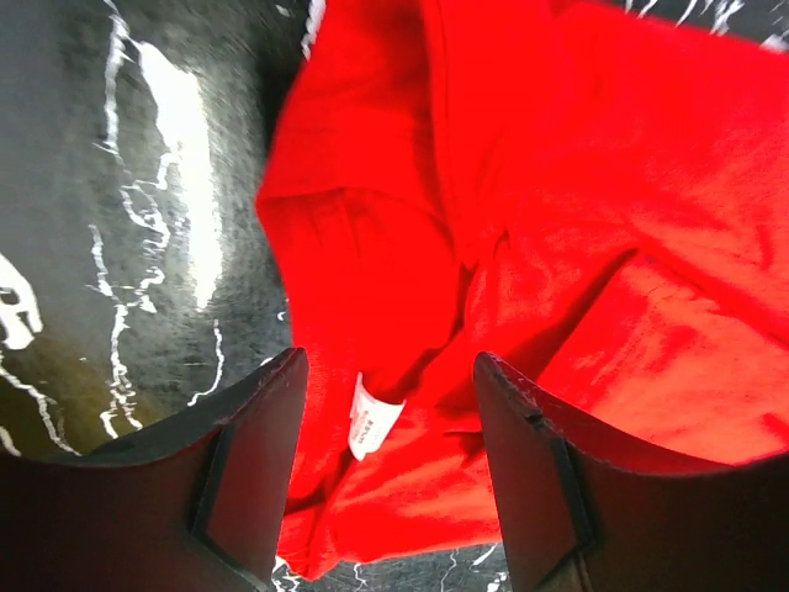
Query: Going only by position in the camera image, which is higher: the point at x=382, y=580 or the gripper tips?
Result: In the camera image, the gripper tips appear higher than the point at x=382, y=580.
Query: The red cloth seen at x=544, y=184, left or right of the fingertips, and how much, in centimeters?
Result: It's 4.7 centimeters to the right.
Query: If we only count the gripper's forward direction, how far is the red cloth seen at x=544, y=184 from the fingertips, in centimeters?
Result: Approximately 4.1 centimeters.
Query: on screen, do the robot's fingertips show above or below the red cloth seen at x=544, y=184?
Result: In the photo, the robot's fingertips are below the red cloth seen at x=544, y=184.
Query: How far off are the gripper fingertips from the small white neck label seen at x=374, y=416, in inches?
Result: That's about 1.4 inches.
